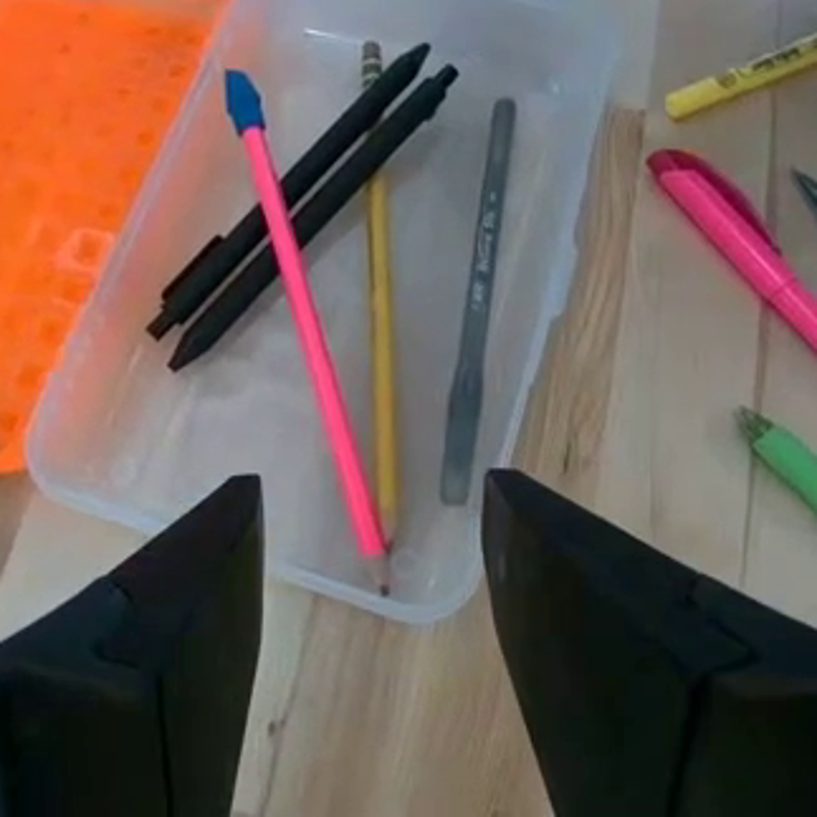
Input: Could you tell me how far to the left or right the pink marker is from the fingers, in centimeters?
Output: right by 15
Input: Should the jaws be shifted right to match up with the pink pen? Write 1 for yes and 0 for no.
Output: 0
